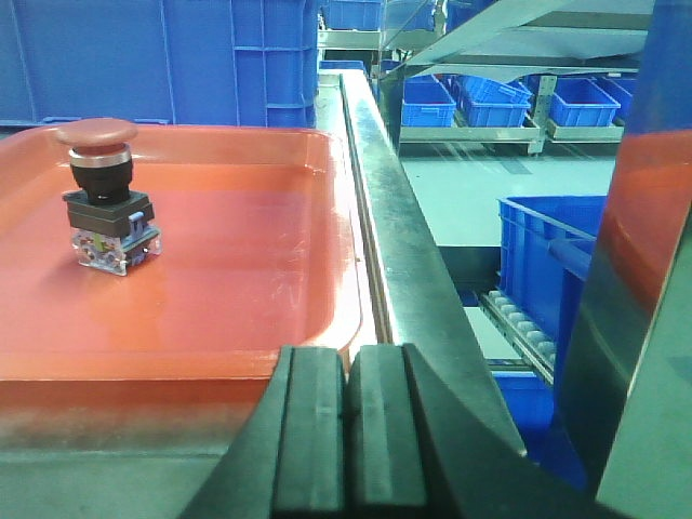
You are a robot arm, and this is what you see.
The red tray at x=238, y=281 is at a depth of 283 millimetres.
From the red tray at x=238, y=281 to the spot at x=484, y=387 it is 145 millimetres.
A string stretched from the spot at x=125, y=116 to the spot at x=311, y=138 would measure 212 millimetres.
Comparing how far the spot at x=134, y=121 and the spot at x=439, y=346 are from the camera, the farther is the spot at x=134, y=121.
